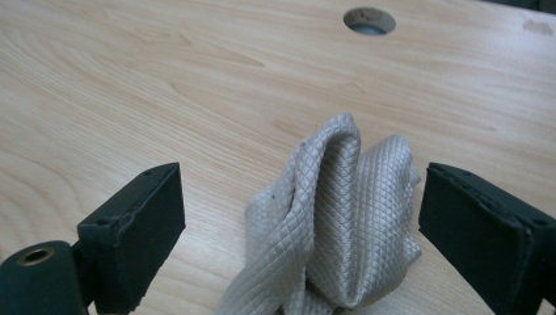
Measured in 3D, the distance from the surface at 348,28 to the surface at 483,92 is 5 inches.
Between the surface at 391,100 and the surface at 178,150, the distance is 6 inches.
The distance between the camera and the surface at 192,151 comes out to 7 inches.
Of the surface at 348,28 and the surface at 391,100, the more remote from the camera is the surface at 348,28.
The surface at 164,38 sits 10 inches from the camera.
